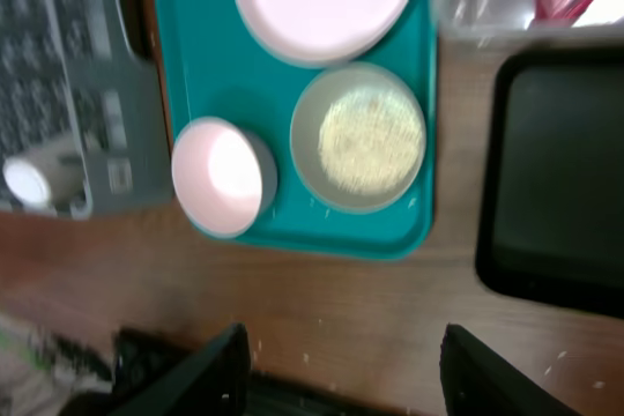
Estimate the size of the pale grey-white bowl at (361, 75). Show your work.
True size ≈ 12.2 cm
Edges: (307, 87), (408, 188)
Size in pixels = sqrt((408 - 307)^2 + (188 - 87)^2) = 143 px
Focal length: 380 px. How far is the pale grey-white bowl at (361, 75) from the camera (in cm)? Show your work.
Distance = focal length * true size / size in pixels = 380 * 12.2 / 143 = 32.4 cm
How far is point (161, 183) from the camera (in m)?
0.466
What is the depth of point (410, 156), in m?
0.329
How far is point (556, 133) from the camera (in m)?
0.291
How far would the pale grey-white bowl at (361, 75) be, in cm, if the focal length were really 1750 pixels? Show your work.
Distance = focal length * true size / size in pixels = 1750 * 12.2 / 143 = 149.3 cm
